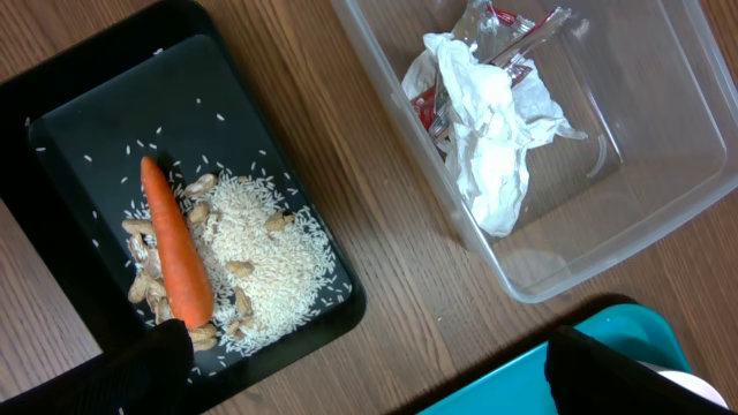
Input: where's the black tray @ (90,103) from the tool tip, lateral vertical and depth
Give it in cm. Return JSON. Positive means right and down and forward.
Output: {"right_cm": -22.0, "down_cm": -1.9, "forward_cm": 22.6}
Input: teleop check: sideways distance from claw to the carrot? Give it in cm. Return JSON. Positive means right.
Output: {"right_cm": -14.2}
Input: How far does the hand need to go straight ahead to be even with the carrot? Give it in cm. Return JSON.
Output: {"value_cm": 16.1}
